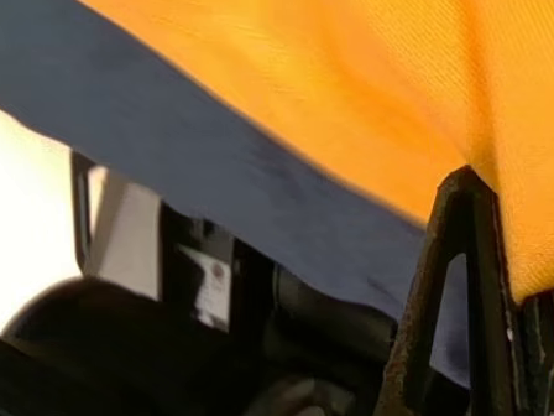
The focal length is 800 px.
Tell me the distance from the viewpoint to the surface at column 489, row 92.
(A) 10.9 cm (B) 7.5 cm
A
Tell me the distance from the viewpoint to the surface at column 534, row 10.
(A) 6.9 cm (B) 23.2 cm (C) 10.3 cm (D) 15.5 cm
C
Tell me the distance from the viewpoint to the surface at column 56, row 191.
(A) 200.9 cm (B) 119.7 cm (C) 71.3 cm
B
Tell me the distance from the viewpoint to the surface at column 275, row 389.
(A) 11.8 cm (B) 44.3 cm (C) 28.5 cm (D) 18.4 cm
B
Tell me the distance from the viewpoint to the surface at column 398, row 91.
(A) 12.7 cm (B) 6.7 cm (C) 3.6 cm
A
